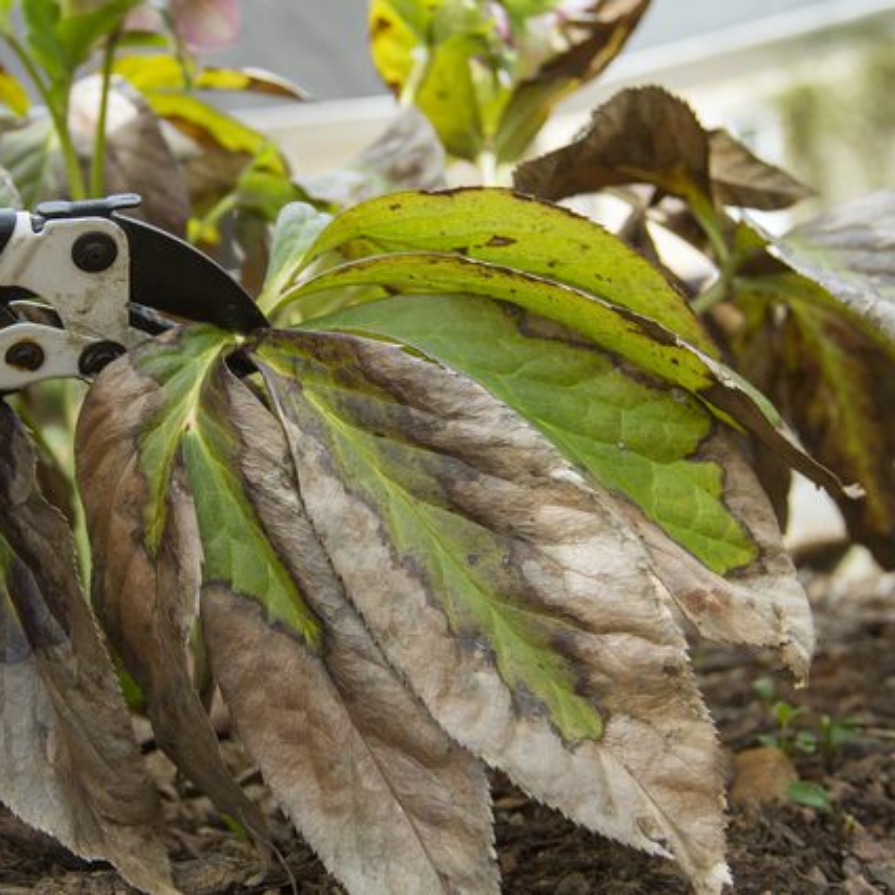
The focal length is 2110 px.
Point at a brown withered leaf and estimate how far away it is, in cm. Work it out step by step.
Location: (148, 578)
Edge pixels: (101, 377), (253, 835)
Size in pixels = sqrt((253 - 101)^2 + (835 - 377)^2) = 483 px
Physical size: about 11.2 cm
Depth = focal length * physical size / size in pixels = 2110 * 11.2 / 483 = 48.9 cm
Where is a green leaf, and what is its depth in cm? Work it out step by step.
Location: (501, 589)
Edge pixels: (295, 332), (723, 879)
Size in pixels = sqrt((723 - 295)^2 + (879 - 332)^2) = 695 px
Physical size: about 15.7 cm
Depth = focal length * physical size / size in pixels = 2110 * 15.7 / 695 = 47.7 cm
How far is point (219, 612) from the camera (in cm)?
49.0
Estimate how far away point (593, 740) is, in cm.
45.6
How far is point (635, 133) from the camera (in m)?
0.62
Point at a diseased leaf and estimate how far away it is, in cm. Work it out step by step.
Location: (580, 320)
Edge pixels: (324, 236), (837, 484)
Size in pixels = sqrt((837 - 324)^2 + (484 - 236)^2) = 570 px
Physical size: about 13.8 cm
Depth = focal length * physical size / size in pixels = 2110 * 13.8 / 570 = 51.1 cm
